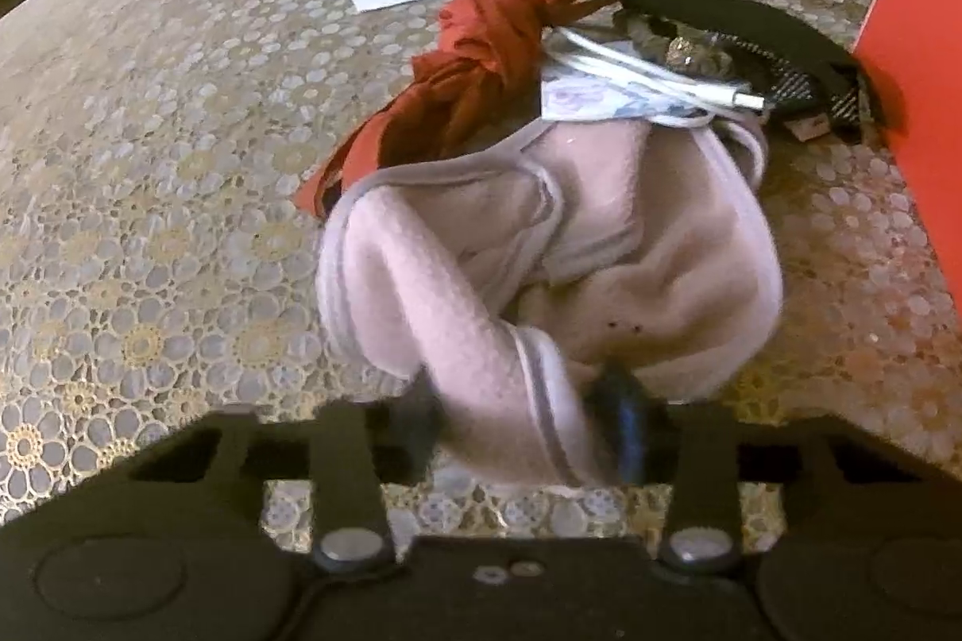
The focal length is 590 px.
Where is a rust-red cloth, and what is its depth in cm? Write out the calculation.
Location: (494, 43)
Opposite edges: (421, 54), (501, 121)
Span in the image = √((501 − 421)² + (121 − 54)²) = 104 px
Physical span ≈ 4.2 cm
Distance from the camera = focal length × physical span ÷ span in the image = 590 × 4.2 ÷ 104 = 23.8 cm
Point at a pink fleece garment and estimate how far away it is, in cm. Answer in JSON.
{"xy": [542, 250], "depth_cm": 18.4}
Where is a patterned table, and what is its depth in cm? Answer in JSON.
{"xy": [106, 171], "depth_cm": 22.6}
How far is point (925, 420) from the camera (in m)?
0.175
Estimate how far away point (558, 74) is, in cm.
23.7
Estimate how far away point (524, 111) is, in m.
0.232
